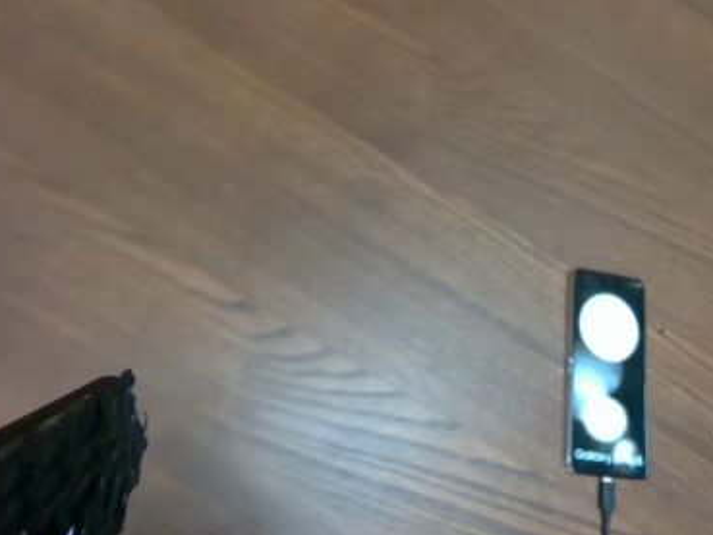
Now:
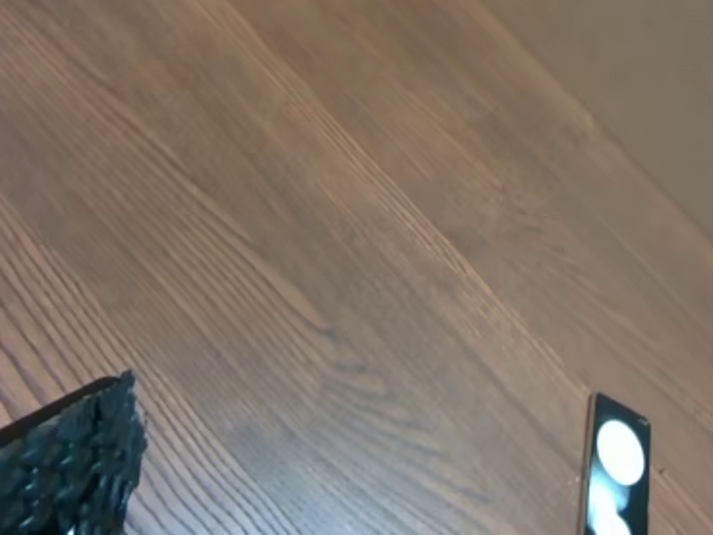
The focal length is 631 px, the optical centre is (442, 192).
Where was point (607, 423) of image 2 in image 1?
[591, 300]
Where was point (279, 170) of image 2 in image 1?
[142, 133]
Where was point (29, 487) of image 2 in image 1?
on the gripper
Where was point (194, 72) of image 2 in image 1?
[8, 45]
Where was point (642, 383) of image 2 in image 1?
[633, 236]
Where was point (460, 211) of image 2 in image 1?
[380, 102]
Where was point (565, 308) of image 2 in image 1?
[528, 178]
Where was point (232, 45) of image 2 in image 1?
out of view
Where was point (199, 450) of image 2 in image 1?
hidden
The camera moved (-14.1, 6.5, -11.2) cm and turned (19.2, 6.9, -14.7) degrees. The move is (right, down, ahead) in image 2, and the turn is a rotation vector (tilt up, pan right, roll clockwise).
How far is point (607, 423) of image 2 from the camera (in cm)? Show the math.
Same point in image 1: (591, 300)
Lens distortion: small
With the camera's turn undone = (591, 300) rotated by (-19.2, -6.9, 14.7) degrees = (462, 564)
Shift in x = 462 - 607 = -145 px
Pixels from centre = 462 - 442 = 20 px
Depth = (focal length × move right - pixels from centre × move ahead) / shift = (631 × (-14.1) - 20 × (-11.2)) / (-145) = (-8897.1 - (-224)) / (-145) = -8673.1 / (-145) = 59.8 cm
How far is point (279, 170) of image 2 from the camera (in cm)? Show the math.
Same point in image 1: (142, 133)
Lens distortion: small
With the camera's turn undone = (142, 133) rotated by (-19.2, -6.9, 14.7) degrees = (41, 257)
Shift in x = 41 - 279 = -238 px
Pixels from centre = 41 - 442 = -401 px
Depth = (focal length × move right - pixels from centre × move ahead) / shift = (631 × (-14.1) - (-401) × (-11.2)) / (-238) = (-8897.1 - 4491.2) / (-238) = -13388.3 / (-238) = 56.3 cm
